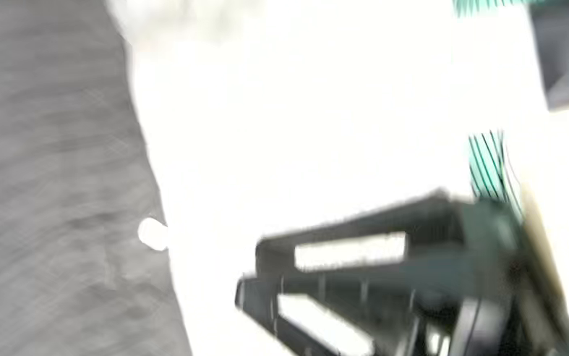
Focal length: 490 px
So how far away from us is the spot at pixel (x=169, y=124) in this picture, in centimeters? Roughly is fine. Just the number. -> 30
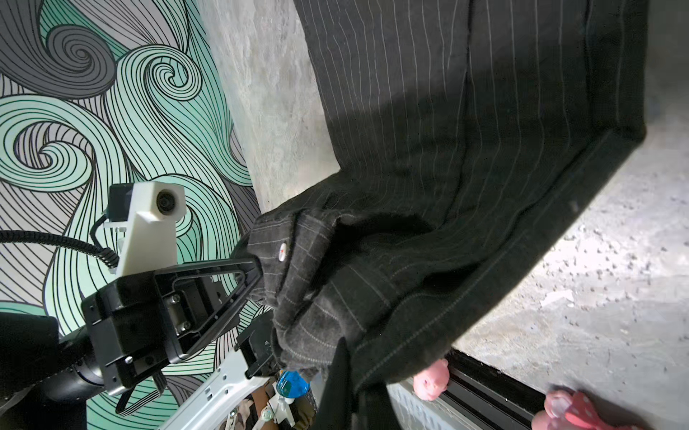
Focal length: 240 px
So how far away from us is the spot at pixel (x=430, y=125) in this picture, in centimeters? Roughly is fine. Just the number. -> 18
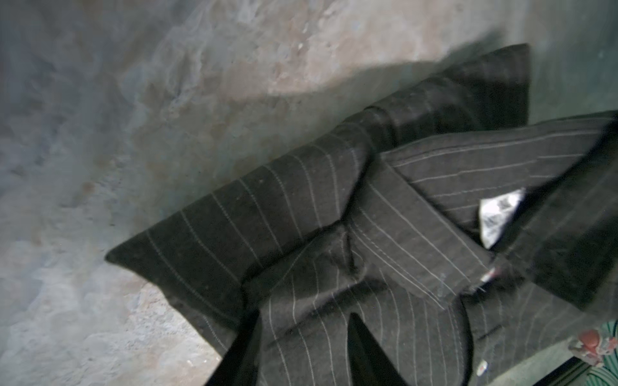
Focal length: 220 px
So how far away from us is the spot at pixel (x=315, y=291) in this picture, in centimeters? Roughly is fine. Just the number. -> 11
